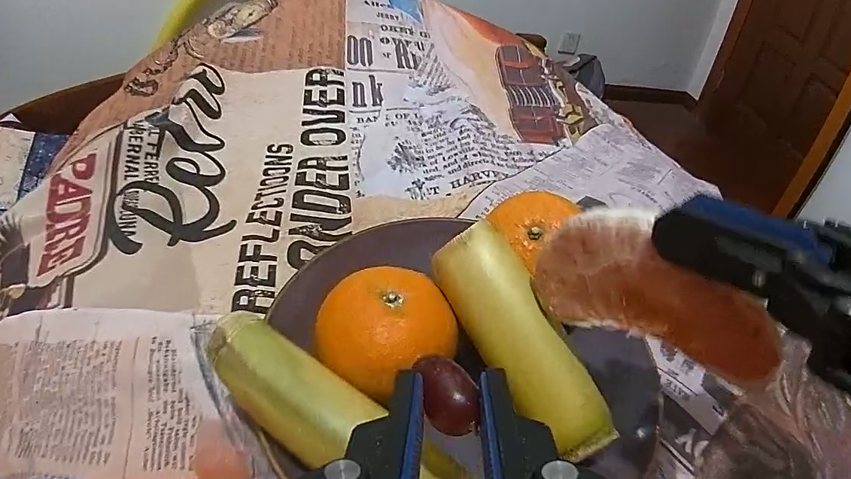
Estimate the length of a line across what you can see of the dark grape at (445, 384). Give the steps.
Physical size ≈ 2.3 cm
Opposite edges: (438, 356), (460, 435)
Size in pixels = √((460 − 438)² + (435 − 356)²) = 82 px
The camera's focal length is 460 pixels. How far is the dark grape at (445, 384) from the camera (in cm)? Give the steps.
Depth = focal length × physical size / size in pixels = 460 × 2.3 / 82 = 12.9 cm
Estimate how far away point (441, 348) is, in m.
0.19
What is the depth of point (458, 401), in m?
0.12
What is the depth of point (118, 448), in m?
0.15
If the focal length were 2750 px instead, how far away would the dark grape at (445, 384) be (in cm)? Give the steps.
Depth = focal length × physical size / size in pixels = 2750 × 2.3 / 82 = 77.1 cm
